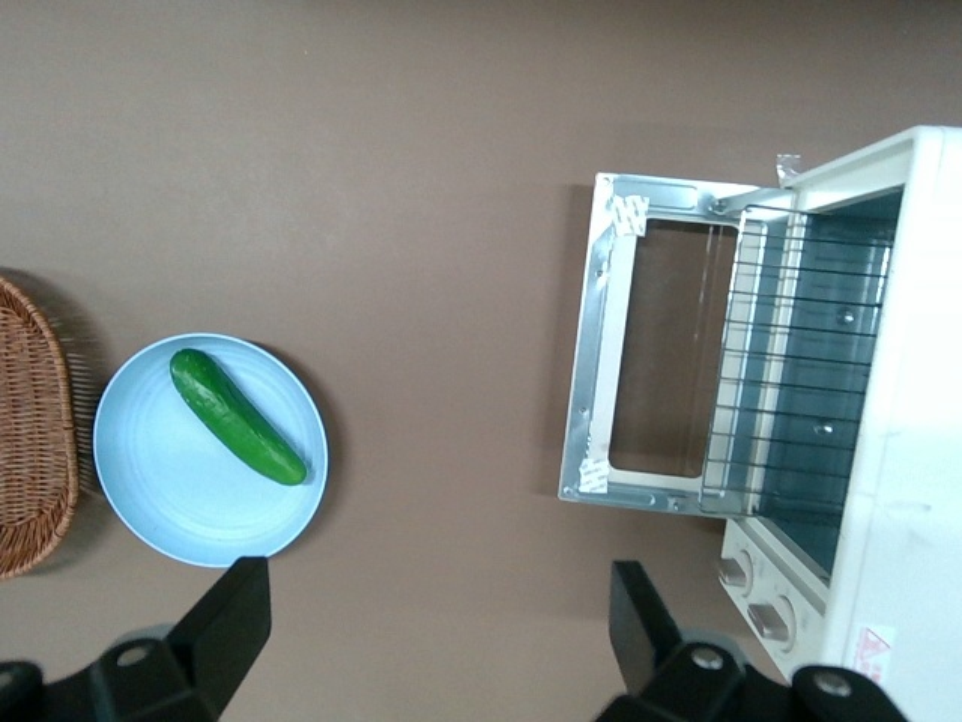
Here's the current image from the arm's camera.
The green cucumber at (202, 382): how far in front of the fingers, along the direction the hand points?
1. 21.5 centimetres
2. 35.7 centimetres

2

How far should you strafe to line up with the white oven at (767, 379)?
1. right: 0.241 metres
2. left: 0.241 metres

1

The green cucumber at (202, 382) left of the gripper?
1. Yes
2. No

1

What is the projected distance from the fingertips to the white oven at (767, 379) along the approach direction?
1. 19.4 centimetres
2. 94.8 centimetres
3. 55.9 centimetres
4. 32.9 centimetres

4

